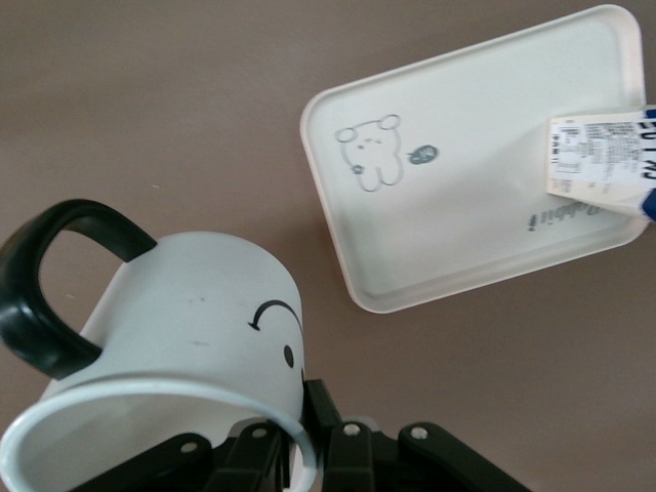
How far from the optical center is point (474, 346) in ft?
1.40

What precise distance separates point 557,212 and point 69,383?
41.8 cm

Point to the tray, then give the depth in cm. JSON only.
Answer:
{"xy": [451, 236], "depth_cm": 39.5}

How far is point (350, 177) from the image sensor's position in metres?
0.38

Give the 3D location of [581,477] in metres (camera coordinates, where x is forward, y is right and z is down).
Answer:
(0.478, 0.304, 0.275)

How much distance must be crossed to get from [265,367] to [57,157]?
35.5cm

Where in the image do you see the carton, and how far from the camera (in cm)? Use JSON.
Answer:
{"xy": [600, 159], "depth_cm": 31.9}

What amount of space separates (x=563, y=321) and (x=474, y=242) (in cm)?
13.8

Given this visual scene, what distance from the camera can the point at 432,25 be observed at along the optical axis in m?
0.35

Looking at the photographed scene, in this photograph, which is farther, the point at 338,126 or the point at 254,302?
the point at 338,126

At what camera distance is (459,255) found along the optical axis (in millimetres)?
400

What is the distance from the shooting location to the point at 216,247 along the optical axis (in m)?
0.16

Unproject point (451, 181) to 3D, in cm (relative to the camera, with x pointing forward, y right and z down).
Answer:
(38.1, 11.5, -6.6)

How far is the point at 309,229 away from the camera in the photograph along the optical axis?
38.9 centimetres

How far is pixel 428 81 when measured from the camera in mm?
356

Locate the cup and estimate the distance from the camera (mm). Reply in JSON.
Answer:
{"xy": [195, 308], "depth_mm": 128}

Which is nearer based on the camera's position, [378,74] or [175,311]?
[175,311]

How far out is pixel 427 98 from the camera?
1.181ft

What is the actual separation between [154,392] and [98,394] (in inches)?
0.53

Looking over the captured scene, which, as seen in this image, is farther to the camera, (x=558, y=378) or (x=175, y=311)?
(x=558, y=378)
